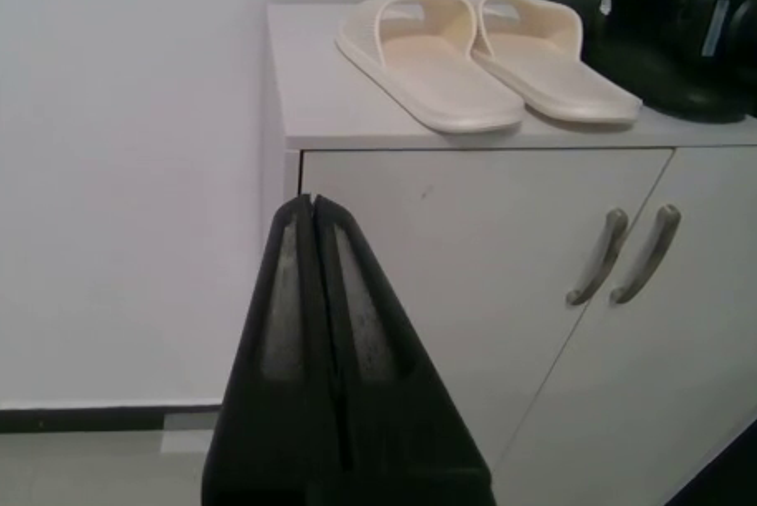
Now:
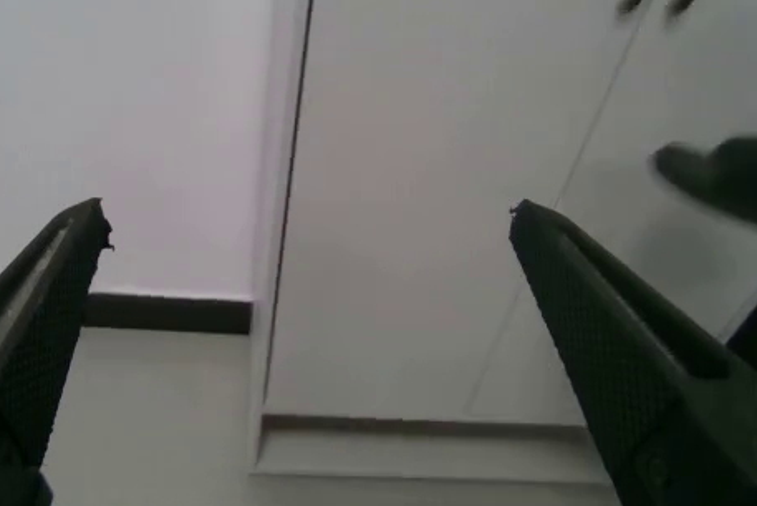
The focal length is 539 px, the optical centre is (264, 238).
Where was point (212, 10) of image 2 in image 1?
[206, 199]
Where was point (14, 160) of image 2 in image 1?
[31, 319]
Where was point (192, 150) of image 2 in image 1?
[195, 301]
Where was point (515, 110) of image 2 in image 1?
[480, 372]
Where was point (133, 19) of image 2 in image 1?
[132, 210]
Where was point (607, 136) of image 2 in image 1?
[560, 380]
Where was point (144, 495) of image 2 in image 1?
out of view
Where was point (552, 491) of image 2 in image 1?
out of view
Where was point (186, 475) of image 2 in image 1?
out of view
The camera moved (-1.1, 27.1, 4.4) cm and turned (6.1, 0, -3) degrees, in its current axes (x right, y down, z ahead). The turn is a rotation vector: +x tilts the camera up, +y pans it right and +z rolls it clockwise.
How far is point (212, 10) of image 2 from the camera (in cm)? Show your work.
In image 1: (206, 199)
Lens distortion: small
Without the rotation = (206, 199) rotated by (-6.1, 0, 3) degrees = (207, 253)
Shift in y = 253 - 10 = 243 px
Pixels from centre = 253 - 238 = 15 px
Depth = (focal length * move down - pixels from centre * move ahead) / shift = (539 * 27.1 - 15 * 4.4) / 243 = (14606.9 - 66) / 243 = 14540.9 / 243 = 59.8 cm
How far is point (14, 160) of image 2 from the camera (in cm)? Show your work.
In image 1: (31, 319)
Lens distortion: small
Without the rotation = (31, 319) rotated by (-6.1, 0, 3) degrees = (21, 366)
Shift in y = 366 - 160 = 206 px
Pixels from centre = 366 - 238 = 128 px
Depth = (focal length * move down - pixels from centre * move ahead) / shift = (539 * 27.1 - 128 * 4.4) / 206 = (14606.9 - 563.2) / 206 = 14043.7 / 206 = 68.2 cm
